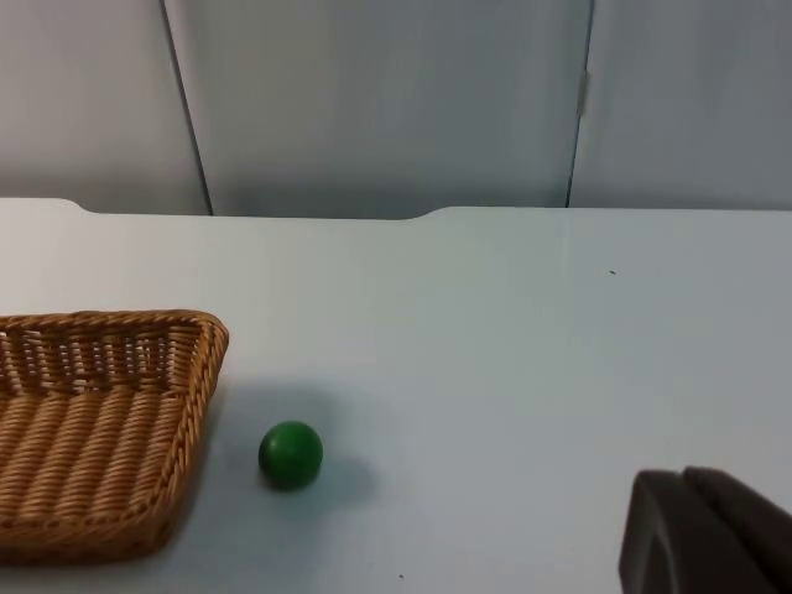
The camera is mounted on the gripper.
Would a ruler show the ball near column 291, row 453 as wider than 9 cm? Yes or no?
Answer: no
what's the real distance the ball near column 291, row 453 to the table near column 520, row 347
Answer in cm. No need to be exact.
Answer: about 22 cm
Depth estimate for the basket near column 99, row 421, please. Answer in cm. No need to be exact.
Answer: about 55 cm
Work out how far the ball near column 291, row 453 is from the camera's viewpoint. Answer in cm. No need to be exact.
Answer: about 50 cm
